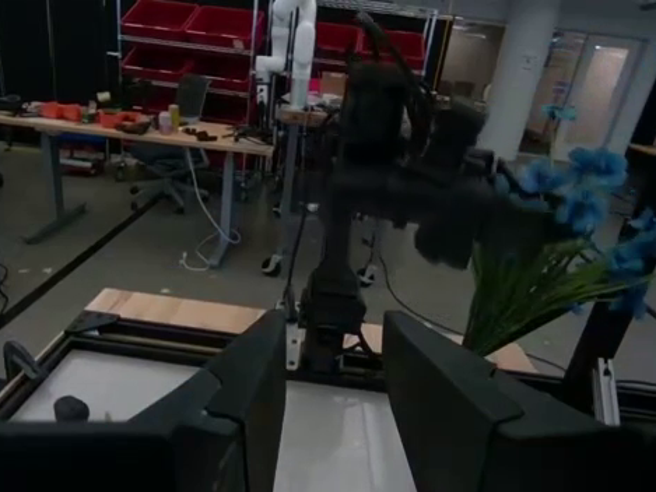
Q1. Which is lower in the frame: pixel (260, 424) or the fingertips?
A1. pixel (260, 424)

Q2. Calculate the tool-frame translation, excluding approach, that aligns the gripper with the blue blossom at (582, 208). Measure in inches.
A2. right 8.5; down 1.2

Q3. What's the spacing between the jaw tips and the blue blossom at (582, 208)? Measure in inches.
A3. 13.1

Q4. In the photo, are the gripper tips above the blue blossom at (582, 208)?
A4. no

